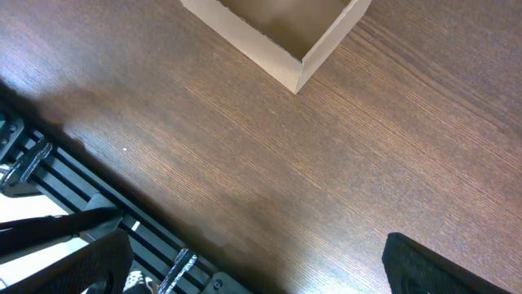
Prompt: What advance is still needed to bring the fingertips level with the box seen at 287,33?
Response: 29.7 centimeters

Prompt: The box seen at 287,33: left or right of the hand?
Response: right

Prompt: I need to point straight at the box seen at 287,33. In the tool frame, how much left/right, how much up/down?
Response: right: 3.5 centimeters, up: 6.2 centimeters

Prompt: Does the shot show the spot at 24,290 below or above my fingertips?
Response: below

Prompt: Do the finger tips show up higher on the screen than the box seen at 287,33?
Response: no

